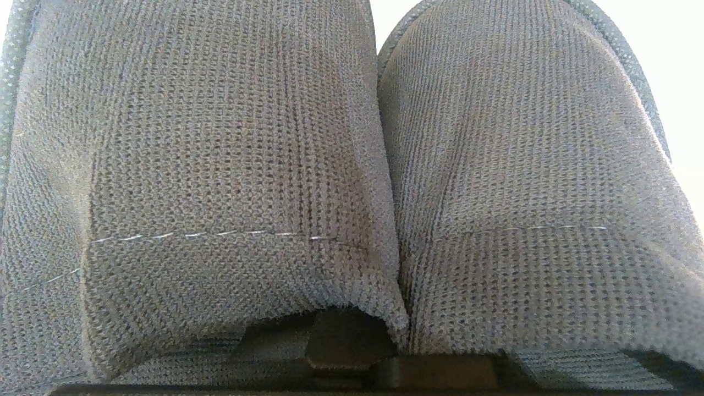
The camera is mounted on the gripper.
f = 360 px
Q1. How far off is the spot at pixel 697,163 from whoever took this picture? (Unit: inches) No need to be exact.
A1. That's 19 inches.

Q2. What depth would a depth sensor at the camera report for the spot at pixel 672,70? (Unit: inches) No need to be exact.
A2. It's about 18 inches away.

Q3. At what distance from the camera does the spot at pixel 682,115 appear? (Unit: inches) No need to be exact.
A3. The spot at pixel 682,115 sits about 19 inches away.

